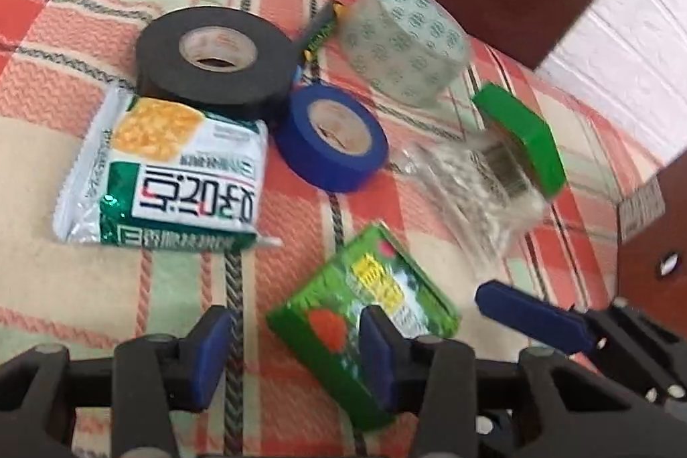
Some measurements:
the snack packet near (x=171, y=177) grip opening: 6.8 centimetres.
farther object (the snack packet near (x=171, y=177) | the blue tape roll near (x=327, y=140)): The blue tape roll.
